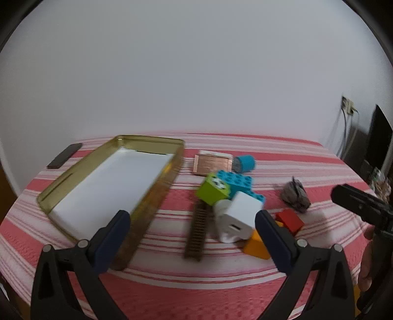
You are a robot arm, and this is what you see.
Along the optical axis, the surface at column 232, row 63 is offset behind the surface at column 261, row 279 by 25.4 cm.
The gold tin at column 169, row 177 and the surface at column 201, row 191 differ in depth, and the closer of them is the surface at column 201, row 191.
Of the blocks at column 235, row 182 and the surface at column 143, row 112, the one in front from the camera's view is the blocks at column 235, row 182.
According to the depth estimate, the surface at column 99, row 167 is 29.0 cm from the camera.
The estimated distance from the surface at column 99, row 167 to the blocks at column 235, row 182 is 28.2 cm.
